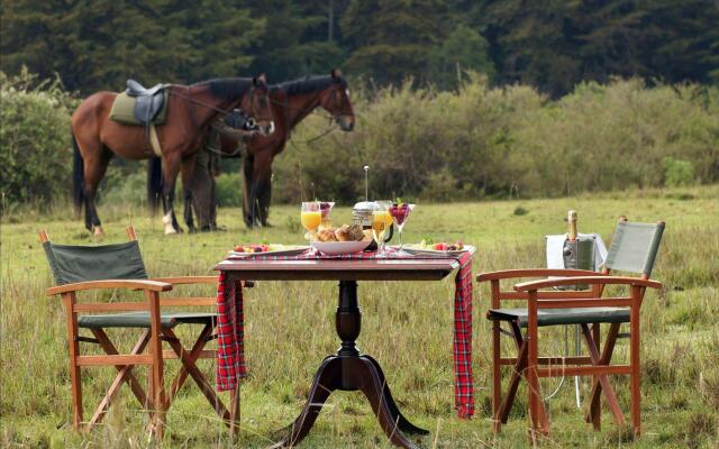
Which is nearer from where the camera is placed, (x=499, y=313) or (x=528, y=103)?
(x=499, y=313)

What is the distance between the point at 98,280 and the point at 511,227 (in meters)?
18.2

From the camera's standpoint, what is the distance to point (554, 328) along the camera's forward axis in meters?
14.6

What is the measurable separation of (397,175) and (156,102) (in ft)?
46.8

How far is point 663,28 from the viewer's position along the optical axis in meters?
77.7

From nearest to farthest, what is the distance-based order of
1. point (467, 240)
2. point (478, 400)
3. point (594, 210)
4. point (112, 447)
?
point (112, 447) → point (478, 400) → point (467, 240) → point (594, 210)

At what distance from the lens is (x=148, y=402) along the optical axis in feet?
36.1

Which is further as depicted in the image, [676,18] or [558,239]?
[676,18]

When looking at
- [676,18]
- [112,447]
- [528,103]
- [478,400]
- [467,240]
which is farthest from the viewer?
[676,18]

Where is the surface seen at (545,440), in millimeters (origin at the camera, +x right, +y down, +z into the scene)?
(831, 967, 10013)

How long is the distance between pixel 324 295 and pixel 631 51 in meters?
62.0

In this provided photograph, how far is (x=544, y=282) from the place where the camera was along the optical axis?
986cm

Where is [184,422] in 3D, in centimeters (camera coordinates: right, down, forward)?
(-87, 99, 1115)

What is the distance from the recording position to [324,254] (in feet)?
32.9

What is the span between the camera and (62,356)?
1367 cm

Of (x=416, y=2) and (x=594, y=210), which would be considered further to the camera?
(x=416, y=2)

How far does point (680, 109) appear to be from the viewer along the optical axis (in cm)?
4717

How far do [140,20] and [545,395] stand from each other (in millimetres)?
57547

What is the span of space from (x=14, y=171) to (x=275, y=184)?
5.14 m

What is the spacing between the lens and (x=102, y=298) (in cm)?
1696

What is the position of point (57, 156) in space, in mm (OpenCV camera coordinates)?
(-5448, -1228, 40449)

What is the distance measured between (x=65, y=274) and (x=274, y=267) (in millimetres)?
1747

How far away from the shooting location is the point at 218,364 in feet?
33.0
